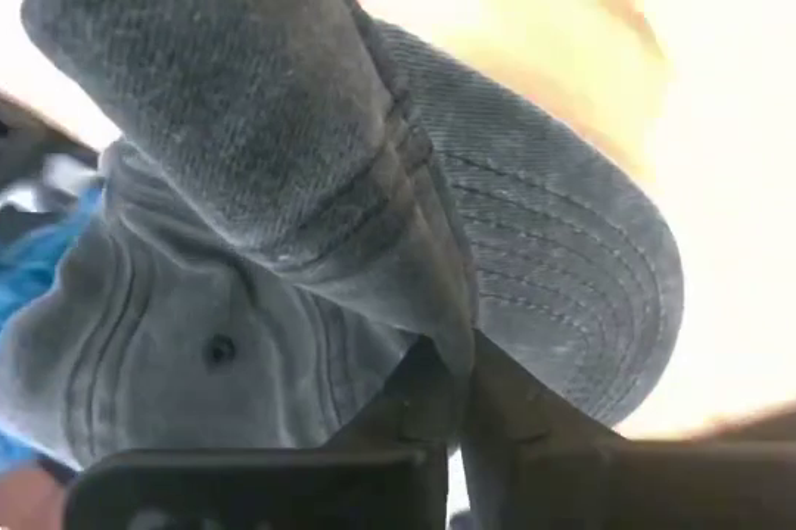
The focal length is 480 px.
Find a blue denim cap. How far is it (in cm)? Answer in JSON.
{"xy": [354, 205], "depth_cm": 8.5}
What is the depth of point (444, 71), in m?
0.103
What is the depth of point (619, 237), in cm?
12.9
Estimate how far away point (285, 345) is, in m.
0.128
